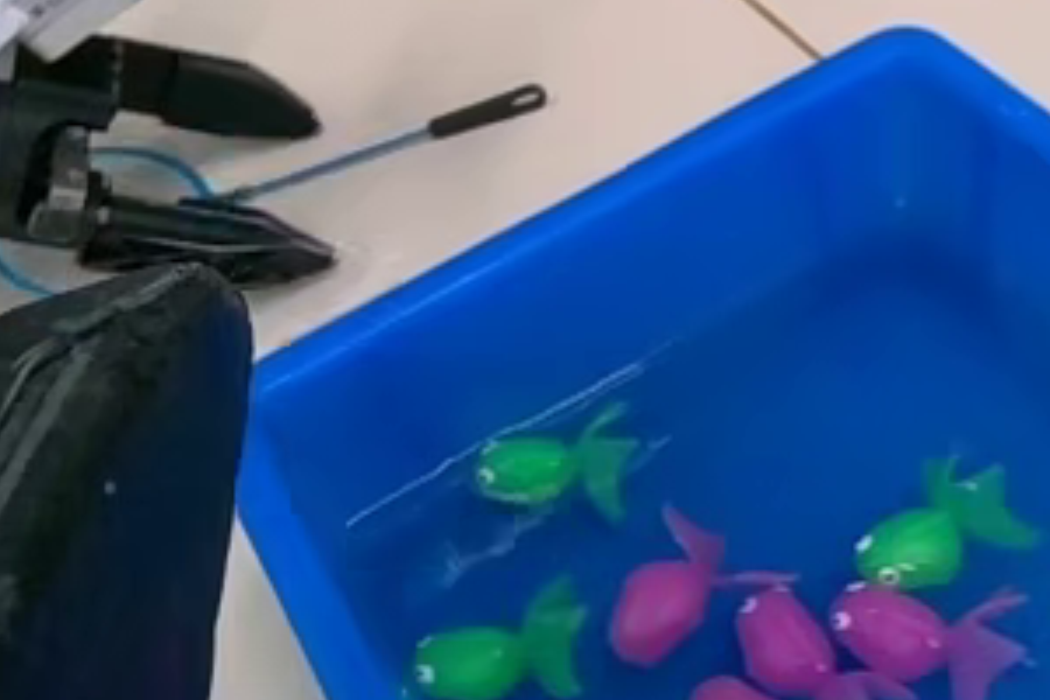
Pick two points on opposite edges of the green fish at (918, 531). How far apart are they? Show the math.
Real span: about 3.6 cm
Endpoints: (856, 557), (1002, 497)
Apparent span = sqrt((1002 - 856)^2 + (557 - 497)^2) = 158 px
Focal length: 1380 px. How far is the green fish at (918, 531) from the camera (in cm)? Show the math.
Depth = focal length * real span / apparent span = 1380 * 3.6 / 158 = 31.4 cm
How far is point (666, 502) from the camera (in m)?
0.316
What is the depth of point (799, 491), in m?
0.312
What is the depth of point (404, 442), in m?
0.316
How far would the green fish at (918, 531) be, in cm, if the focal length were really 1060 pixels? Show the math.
Depth = focal length * real span / apparent span = 1060 * 3.6 / 158 = 24.2 cm
